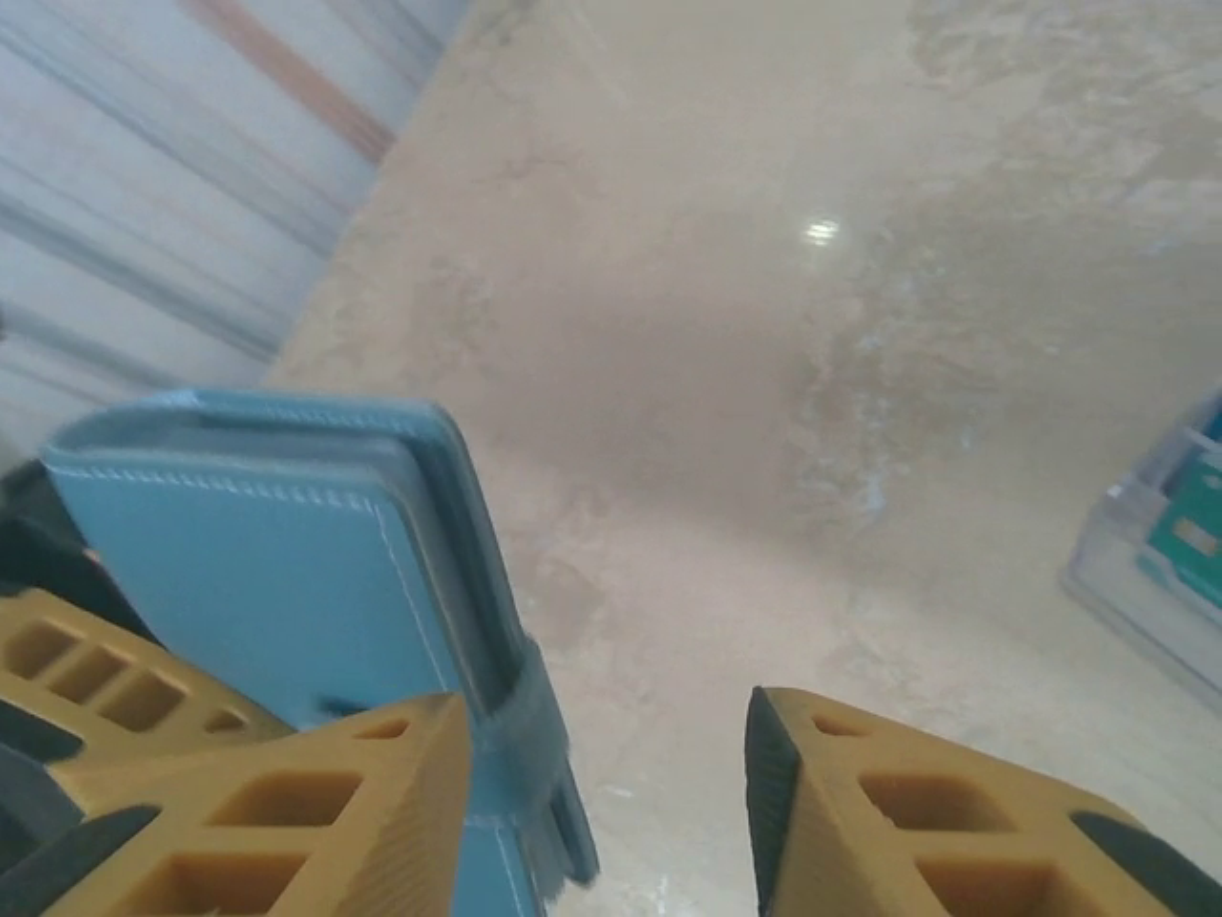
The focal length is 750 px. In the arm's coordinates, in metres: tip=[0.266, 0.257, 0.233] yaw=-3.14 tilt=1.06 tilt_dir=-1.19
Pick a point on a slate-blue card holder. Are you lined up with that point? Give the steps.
Slate-blue card holder: pixel (270, 575)
Spot straight below the gripper: (964, 800)
Gap right in the image ~ -0.042 m
Gap up in the image ~ 0.020 m
Image right, in the arm's axes = (cos(yaw), sin(yaw)) = (cos(-3.14), sin(-3.14)) = (-1.000, -0.002)
Image up, in the arm's axes = (-sin(yaw), cos(yaw)) = (0.002, -1.000)
Move = gap right * image right + gap up * image up = -0.042 * (-1.000, -0.002) + 0.020 * (0.002, -1.000) = (0.042, -0.020) m
New position = tip + move = (0.266, 0.257) + (0.042, -0.020) = (0.308, 0.237) m
Distance to move = sqrt(0.042**2 + (-0.020)**2) = 0.047 m
Lined up (within 0.02 m)? 0.047 >= 0.02, so no
